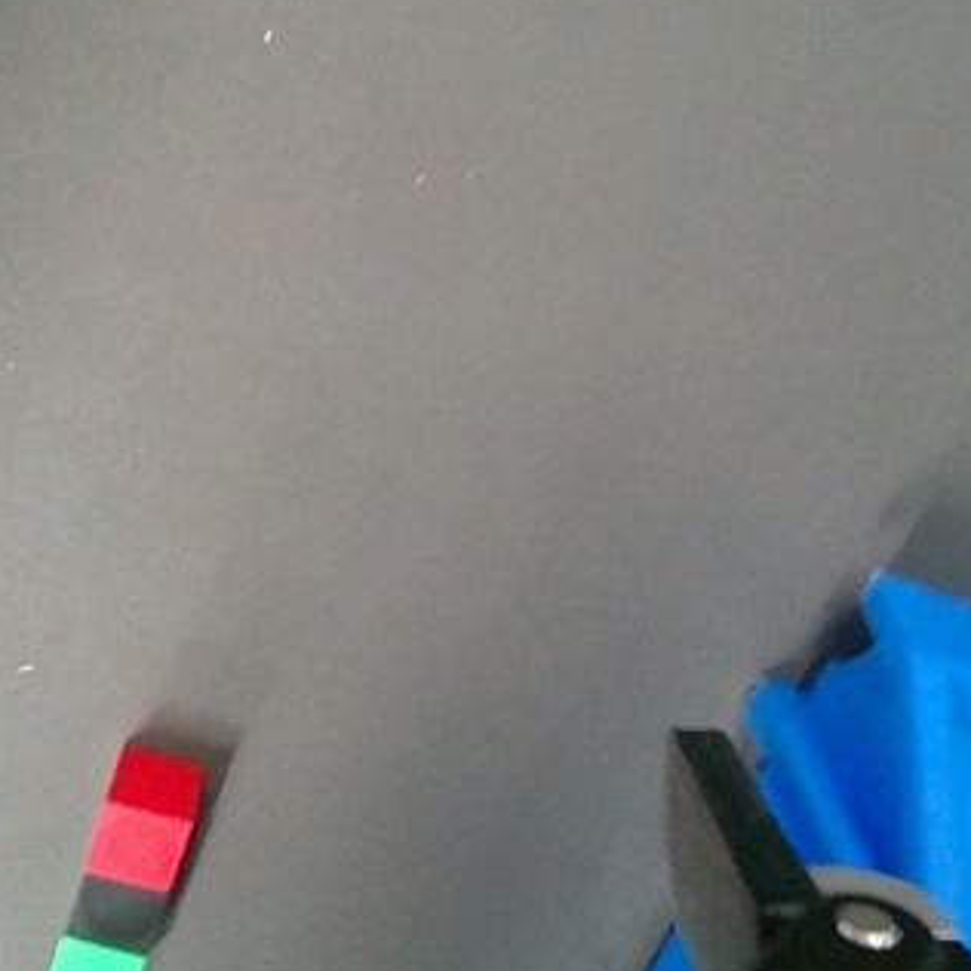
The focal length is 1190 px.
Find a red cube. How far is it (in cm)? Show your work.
Location: (149, 818)
Endpoints: (105, 805), (192, 835)
Span in the image = √((192 − 105)² + (835 − 805)²) = 92 px
Actual span ≈ 3.5 cm
Distance = focal length × actual span / span in the image = 1190 × 3.5 / 92 = 45.3 cm
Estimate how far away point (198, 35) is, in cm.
39.4
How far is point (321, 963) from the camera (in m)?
0.51
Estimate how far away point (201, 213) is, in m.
0.41
